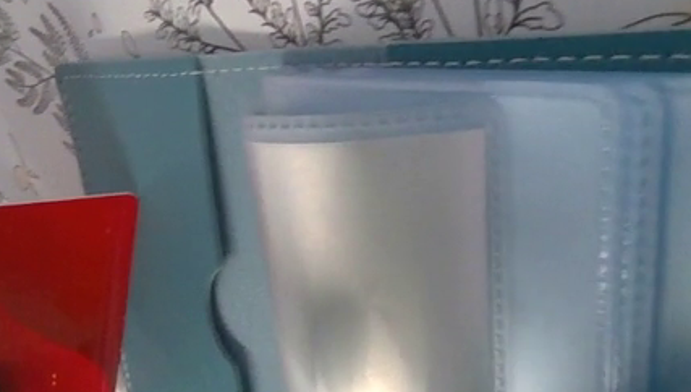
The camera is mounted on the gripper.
### What's the length of the vector from the spot at [60, 387] to the spot at [547, 355] (metres)? No need to be exact.
0.14 m

### Which one is more in the foreground, the spot at [60, 387] or the spot at [578, 243]?
the spot at [578, 243]

### Check whether the spot at [131, 81] lies at a greater depth than the spot at [521, 245].
yes

### Give an estimate of the distance between the spot at [397, 13] and the spot at [521, 245]. Measure in metres. No need to be exact.
0.04 m

### What depth would a depth sensor at the camera report for the spot at [547, 355] (metres)? No need to be exact.
0.09 m

